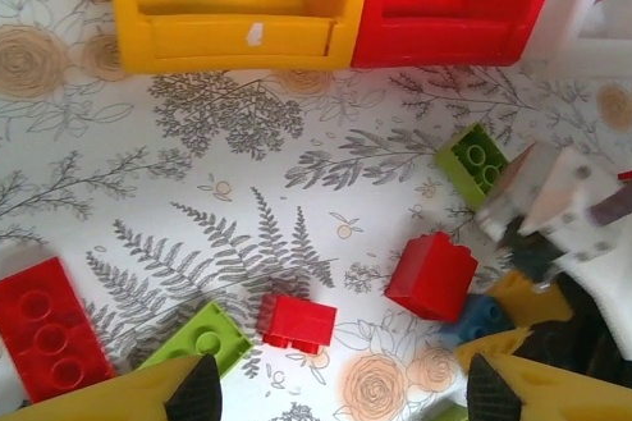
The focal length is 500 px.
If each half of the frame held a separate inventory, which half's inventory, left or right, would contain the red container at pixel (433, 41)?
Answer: right
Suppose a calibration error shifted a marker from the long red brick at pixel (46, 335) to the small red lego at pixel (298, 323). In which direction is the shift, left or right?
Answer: right
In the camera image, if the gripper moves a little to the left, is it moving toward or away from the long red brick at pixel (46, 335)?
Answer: toward
